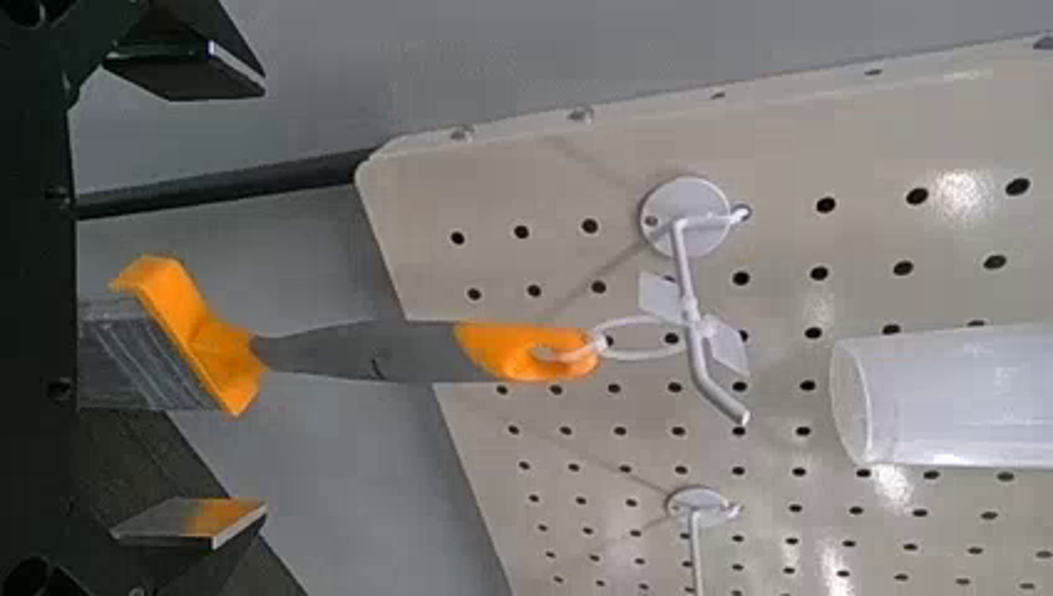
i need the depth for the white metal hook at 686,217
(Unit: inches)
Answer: 8.0
